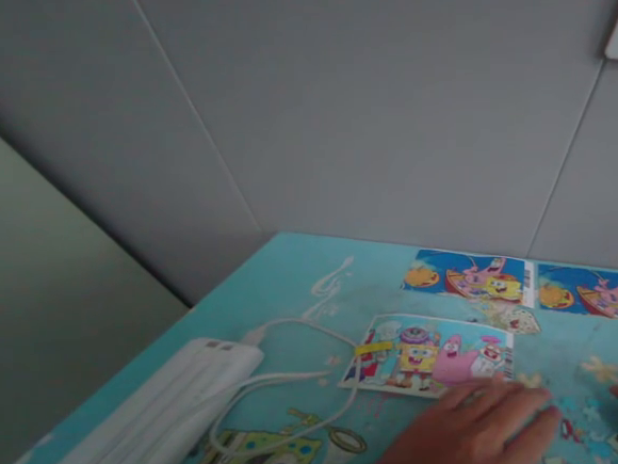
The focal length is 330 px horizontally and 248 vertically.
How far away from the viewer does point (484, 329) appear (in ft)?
0.958

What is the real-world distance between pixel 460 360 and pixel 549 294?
6.44 inches

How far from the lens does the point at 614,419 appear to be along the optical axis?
185mm

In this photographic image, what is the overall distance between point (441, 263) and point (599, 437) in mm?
293

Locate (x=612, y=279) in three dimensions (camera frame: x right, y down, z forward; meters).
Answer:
(0.370, 0.075, 0.311)

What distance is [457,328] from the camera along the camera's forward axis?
11.85 inches

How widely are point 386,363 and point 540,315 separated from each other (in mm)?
184

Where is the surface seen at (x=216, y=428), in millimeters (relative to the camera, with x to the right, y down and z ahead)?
(-70, 207, 290)

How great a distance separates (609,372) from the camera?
21.9cm

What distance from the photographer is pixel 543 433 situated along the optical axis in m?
0.160

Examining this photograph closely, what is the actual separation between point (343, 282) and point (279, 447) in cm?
22.0

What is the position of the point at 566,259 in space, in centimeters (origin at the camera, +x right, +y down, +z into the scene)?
(32.8, 4.3, 35.3)

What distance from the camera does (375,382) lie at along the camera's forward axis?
27.7 cm

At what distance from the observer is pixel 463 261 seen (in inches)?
15.99

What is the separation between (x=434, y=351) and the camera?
0.283 meters

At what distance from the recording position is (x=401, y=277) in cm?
41.0
